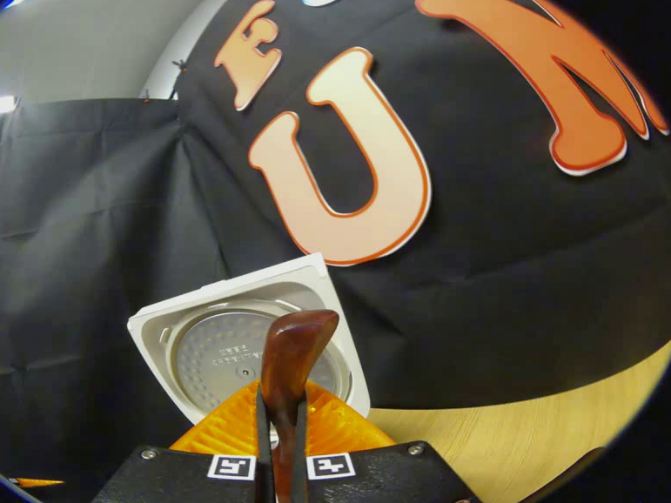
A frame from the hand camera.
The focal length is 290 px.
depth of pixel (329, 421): 4in
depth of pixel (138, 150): 28in
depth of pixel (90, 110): 22in
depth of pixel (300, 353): 4in
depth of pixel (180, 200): 30in
